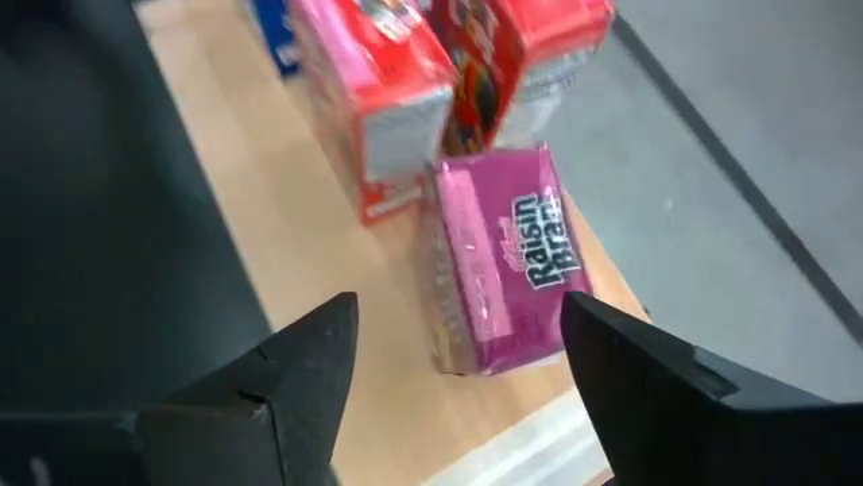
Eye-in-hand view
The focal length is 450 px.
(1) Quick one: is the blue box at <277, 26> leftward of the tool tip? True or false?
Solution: True
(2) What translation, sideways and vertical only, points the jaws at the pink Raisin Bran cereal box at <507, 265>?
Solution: Move 13 mm right and 1 mm up to align with the pink Raisin Bran cereal box at <507, 265>.
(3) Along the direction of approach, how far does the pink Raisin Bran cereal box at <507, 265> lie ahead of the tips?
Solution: 33 mm or so.
